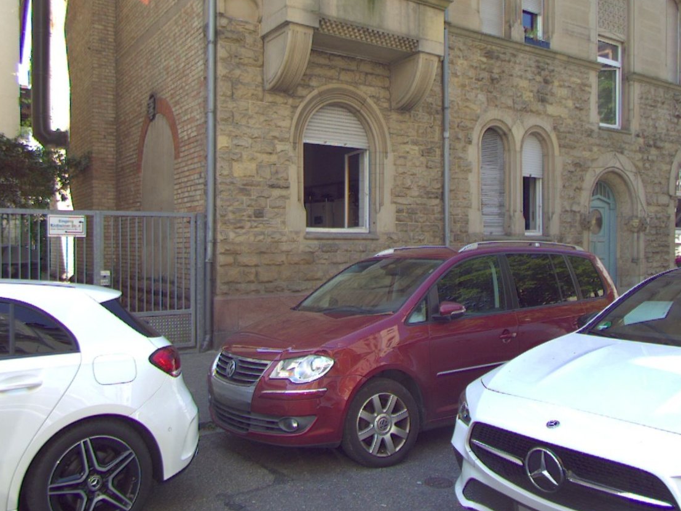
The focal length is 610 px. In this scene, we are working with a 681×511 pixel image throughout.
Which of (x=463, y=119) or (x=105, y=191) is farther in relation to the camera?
(x=105, y=191)

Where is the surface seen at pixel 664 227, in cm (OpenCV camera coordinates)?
(805, -69, 1559)

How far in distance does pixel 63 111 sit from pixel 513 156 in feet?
35.6

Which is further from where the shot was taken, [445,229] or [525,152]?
[525,152]

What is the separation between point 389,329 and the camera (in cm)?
456

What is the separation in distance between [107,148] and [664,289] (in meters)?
11.5

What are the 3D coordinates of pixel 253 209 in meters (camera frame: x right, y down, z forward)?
(-1.31, -0.66, 8.96)

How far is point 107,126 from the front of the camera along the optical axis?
12.9m

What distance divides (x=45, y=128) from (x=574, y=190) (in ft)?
41.3

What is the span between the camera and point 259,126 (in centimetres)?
896

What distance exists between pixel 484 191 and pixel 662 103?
21.5 ft

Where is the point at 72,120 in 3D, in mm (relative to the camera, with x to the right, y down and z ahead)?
(-6342, -3074, 13910)

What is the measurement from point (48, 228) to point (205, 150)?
2348mm

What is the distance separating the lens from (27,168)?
1249 centimetres

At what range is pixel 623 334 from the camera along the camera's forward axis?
3.55 metres

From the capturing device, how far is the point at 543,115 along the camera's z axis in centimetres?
1285

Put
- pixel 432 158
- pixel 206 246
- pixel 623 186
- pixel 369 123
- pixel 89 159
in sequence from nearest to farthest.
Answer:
1. pixel 206 246
2. pixel 369 123
3. pixel 432 158
4. pixel 89 159
5. pixel 623 186

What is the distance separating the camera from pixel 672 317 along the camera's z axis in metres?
4.63

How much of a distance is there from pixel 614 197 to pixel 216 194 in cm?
1043

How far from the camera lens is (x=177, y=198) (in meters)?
9.73

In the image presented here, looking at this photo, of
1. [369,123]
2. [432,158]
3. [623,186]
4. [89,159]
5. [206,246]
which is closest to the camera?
[206,246]

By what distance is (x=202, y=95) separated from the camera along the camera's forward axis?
28.5 ft

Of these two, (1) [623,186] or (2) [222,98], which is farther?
(1) [623,186]
